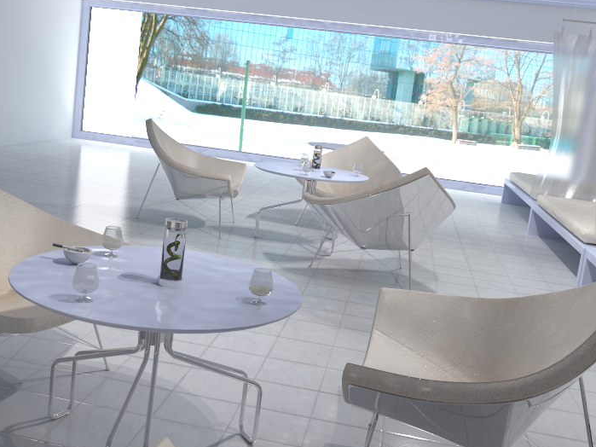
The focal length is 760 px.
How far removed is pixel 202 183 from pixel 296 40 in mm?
7070

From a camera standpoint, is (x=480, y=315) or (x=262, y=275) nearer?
(x=262, y=275)

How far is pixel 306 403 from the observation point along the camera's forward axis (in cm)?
276

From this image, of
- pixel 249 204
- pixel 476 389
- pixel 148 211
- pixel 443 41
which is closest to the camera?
pixel 476 389

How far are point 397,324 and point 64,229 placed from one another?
1.33 meters

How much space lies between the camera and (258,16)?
10169 millimetres

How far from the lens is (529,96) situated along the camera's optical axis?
449 inches

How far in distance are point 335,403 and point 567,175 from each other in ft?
16.5

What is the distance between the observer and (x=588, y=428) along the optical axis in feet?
7.15

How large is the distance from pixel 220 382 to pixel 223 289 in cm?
81

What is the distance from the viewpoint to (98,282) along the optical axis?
6.14ft

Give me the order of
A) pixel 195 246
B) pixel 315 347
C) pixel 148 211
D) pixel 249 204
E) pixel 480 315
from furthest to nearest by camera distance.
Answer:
pixel 249 204, pixel 148 211, pixel 195 246, pixel 315 347, pixel 480 315

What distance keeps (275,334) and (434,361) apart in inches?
44.6

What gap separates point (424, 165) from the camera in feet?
38.7

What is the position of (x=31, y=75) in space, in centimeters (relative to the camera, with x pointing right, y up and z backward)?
(-338, 188, -937)

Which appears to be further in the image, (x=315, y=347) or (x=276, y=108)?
(x=276, y=108)

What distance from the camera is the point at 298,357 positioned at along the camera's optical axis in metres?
3.22

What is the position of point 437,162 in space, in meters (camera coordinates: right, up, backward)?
(2.15, 0.94, -11.75)

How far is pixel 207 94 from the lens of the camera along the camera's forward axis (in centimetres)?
1210

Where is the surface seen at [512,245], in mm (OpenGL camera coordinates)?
(1818, -182, -6534)

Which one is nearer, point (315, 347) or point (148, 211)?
point (315, 347)

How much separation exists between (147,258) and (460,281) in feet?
9.83

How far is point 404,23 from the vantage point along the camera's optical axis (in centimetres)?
978
